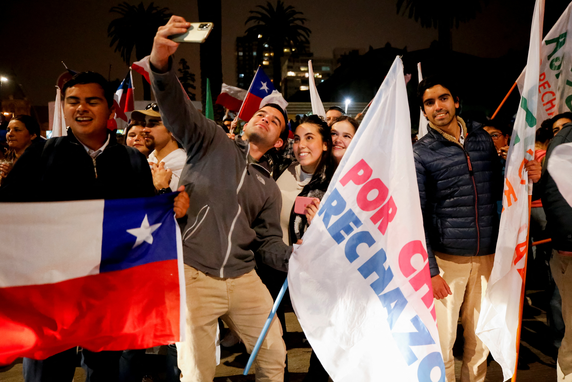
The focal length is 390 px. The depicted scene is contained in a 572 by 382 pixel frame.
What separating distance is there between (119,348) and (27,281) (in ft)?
1.98

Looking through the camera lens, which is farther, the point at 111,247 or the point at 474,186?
the point at 474,186

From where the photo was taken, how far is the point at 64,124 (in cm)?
548

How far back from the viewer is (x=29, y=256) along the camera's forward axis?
79.9 inches

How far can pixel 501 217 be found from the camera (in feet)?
8.82

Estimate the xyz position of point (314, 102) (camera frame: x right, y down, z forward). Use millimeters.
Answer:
(415, -1308, 5727)

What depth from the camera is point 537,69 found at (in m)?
2.67

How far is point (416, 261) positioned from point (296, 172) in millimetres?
1563

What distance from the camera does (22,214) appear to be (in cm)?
200

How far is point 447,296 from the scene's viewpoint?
2.83 metres

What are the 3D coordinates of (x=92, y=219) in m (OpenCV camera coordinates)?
(-1.07, 0.16, 2.14)

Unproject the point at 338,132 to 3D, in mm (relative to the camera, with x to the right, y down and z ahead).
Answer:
(472, -521, 3477)

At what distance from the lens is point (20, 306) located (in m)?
2.01

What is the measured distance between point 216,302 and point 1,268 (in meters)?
1.13

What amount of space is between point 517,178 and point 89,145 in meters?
2.82

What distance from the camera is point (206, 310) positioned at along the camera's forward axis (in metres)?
2.30

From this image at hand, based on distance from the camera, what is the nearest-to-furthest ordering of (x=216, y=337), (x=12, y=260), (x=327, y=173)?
1. (x=12, y=260)
2. (x=216, y=337)
3. (x=327, y=173)

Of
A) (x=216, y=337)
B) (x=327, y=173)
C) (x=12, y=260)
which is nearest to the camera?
(x=12, y=260)

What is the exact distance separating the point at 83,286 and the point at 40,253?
29 cm

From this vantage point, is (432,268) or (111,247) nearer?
(111,247)

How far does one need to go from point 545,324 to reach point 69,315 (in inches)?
196

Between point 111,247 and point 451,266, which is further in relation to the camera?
point 451,266

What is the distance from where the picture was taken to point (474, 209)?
279 centimetres
